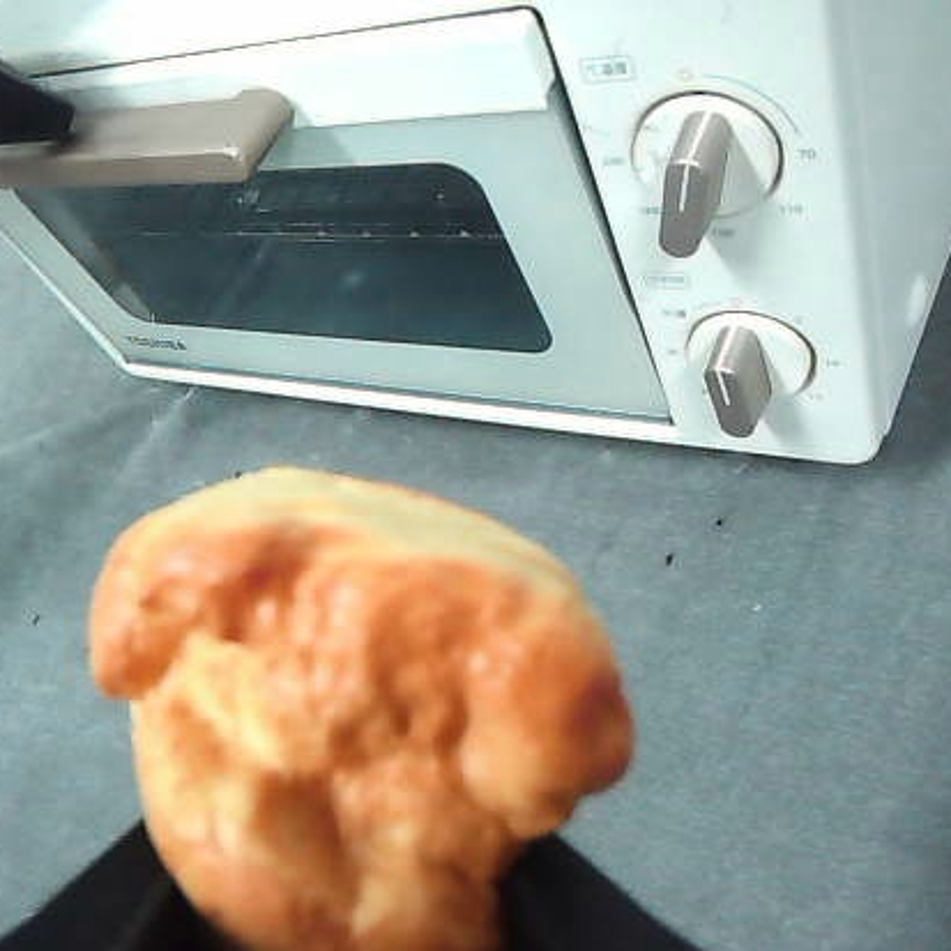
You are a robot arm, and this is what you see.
| the bread span across | 4 centimetres |
| the bread distance from lens | 8 centimetres |
